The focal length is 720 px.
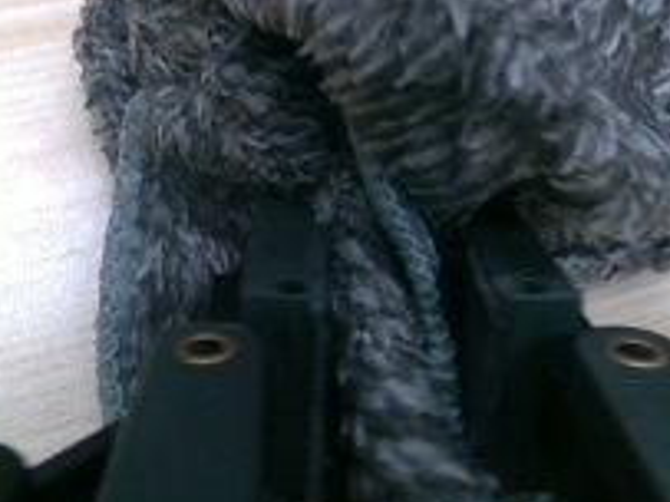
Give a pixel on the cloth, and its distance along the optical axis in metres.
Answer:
(443, 21), 0.076 metres

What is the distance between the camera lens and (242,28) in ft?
0.29

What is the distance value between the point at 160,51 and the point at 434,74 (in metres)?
0.04

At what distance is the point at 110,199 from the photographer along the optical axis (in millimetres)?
121

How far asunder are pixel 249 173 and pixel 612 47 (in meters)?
0.05

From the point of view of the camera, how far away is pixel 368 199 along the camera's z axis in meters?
0.09

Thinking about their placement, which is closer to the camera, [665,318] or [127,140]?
[127,140]

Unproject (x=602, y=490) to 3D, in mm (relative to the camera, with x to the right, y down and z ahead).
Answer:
(24, 22, 67)

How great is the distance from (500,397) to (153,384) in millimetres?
37

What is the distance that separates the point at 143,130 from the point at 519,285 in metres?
0.05

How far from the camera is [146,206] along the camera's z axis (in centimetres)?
9.9

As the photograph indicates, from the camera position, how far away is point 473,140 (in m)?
0.08

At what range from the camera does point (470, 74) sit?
0.08 m

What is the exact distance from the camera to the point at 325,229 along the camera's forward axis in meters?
0.09

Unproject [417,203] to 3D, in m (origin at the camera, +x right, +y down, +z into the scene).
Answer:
(0.010, -0.006, 0.088)

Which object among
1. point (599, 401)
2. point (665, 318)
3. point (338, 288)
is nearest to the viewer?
point (599, 401)

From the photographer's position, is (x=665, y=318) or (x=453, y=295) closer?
(x=453, y=295)

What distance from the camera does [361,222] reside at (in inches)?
3.53
